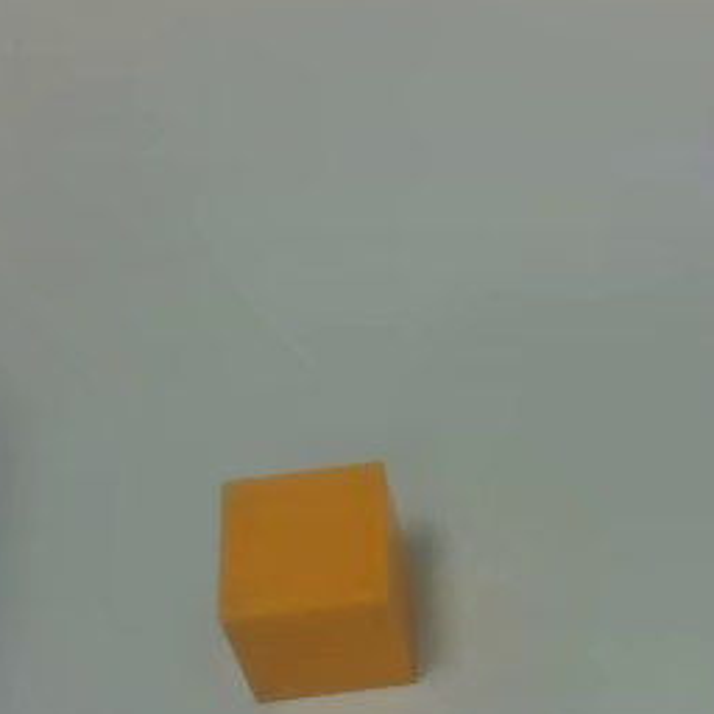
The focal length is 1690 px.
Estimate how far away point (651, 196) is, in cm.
43.9
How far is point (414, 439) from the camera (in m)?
0.398
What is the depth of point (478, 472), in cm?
38.9
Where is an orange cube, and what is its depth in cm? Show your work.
Location: (316, 573)
Edges: (299, 472), (327, 693)
Span in pixels = sqrt((327 - 299)**2 + (693 - 472)**2) = 223 px
Physical span ~ 4.7 cm
Depth = focal length * physical span / span in pixels = 1690 * 4.7 / 223 = 35.6 cm
